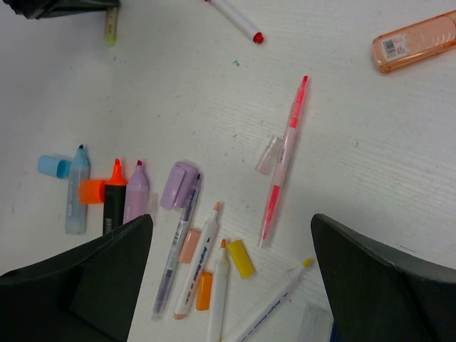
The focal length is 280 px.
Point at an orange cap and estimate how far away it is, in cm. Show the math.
Position in the image: (204, 291)
Edges: (201, 310), (206, 271)
Size in the image = √((206 - 201)² + (310 - 271)²) = 39 px
Actual size ≈ 3.3 cm
Depth = focal length × actual size / size in the image = 280 × 3.3 / 39 = 23.7 cm
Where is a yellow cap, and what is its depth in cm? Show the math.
Position in the image: (241, 258)
Edges: (233, 241), (249, 276)
Size in the image = √((249 - 233)² + (276 - 241)²) = 38 px
Actual size ≈ 3.1 cm
Depth = focal length × actual size / size in the image = 280 × 3.1 / 38 = 22.8 cm
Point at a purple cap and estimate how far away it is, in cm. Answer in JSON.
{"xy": [178, 184], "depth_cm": 25.3}
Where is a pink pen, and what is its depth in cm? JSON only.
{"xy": [284, 161], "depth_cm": 22.9}
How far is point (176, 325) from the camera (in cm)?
26.1
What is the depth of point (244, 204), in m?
0.244
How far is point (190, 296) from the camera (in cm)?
25.1
